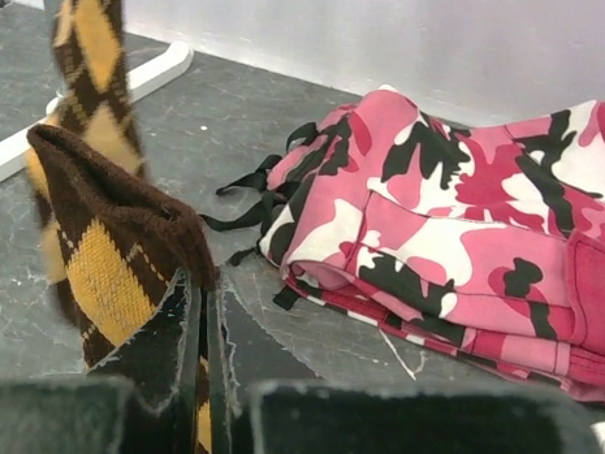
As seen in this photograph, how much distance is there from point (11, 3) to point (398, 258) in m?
0.819

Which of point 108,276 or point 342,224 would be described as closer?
point 108,276

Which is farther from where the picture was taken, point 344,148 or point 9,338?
point 344,148

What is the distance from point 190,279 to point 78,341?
304 mm

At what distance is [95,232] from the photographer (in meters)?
0.137

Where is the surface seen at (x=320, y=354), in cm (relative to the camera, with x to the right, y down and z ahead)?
(1.1, 9.0, 40.7)

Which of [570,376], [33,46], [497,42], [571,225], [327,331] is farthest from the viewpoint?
[33,46]

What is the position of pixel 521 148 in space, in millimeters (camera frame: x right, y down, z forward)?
(196, -72, 549)

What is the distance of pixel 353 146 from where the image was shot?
19.81 inches

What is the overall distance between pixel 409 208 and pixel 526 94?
239 millimetres

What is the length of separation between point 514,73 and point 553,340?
0.330 m

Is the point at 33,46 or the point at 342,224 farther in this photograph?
the point at 33,46

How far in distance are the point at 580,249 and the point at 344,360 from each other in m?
0.195

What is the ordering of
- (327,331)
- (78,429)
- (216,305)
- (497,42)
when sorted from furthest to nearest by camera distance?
(497,42)
(327,331)
(216,305)
(78,429)

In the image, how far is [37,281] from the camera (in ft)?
1.399

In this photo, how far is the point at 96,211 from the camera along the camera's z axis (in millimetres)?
133

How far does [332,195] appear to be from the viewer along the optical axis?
452mm

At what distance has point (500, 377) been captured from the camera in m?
0.406

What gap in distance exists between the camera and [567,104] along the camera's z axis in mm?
615

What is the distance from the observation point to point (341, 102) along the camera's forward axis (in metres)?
0.660

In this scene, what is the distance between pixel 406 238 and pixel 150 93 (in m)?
0.365

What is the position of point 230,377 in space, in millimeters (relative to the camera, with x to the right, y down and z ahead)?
(-10, 21, 77)

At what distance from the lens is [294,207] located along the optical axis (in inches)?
18.64
